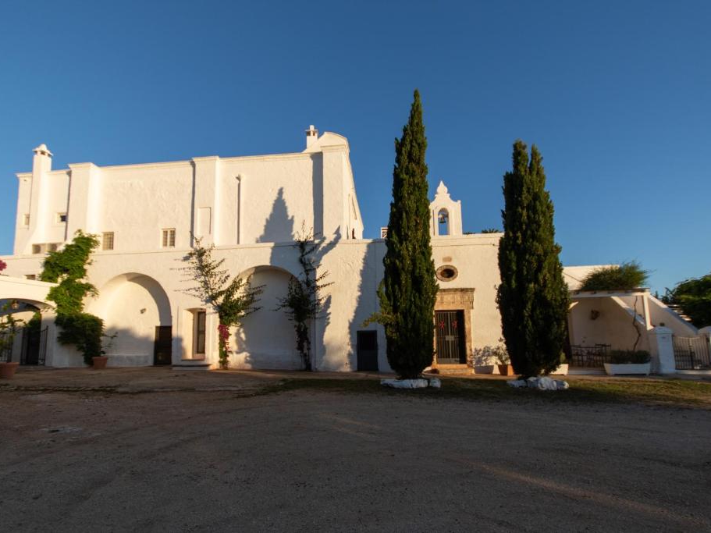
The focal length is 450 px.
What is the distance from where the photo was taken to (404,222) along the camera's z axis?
1183cm

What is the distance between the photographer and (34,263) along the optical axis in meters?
18.6

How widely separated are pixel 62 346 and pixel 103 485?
1618 centimetres

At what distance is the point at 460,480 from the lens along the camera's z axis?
4.48 m

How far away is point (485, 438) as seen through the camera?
20.3 ft

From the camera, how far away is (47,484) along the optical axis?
14.3 feet

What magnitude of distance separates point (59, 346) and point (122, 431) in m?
13.9

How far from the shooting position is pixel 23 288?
53.6 feet

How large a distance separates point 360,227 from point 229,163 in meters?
13.3

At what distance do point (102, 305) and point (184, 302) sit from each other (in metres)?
4.01

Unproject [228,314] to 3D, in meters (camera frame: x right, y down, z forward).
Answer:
(-4.95, 1.85, 17.21)

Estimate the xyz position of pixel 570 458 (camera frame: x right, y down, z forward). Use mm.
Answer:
(2513, 2251, 5294)

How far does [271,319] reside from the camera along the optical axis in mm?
17840

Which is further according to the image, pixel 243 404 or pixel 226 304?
pixel 226 304

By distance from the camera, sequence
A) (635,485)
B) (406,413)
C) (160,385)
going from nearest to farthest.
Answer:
(635,485)
(406,413)
(160,385)

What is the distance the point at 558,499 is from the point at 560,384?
814 cm

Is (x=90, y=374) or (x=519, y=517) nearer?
(x=519, y=517)

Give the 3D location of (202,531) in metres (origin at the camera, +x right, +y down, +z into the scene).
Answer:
(-1.15, 1.99, 3.31)

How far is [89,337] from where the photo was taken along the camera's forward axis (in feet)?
57.8

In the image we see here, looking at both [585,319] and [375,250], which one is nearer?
[375,250]

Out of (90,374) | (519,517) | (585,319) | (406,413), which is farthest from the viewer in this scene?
(585,319)

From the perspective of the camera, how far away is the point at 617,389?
37.6ft

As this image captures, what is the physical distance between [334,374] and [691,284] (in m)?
15.4
